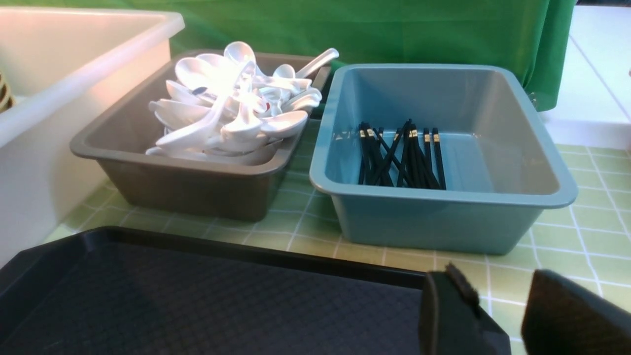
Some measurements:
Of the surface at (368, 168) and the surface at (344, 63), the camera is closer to the surface at (368, 168).
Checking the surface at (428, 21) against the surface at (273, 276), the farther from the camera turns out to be the surface at (428, 21).
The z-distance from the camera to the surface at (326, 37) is 669 millimetres.
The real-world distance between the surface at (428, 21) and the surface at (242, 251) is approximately 417 millimetres.
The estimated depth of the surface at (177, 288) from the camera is 419 millimetres.
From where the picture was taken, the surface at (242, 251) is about 443 millimetres away.
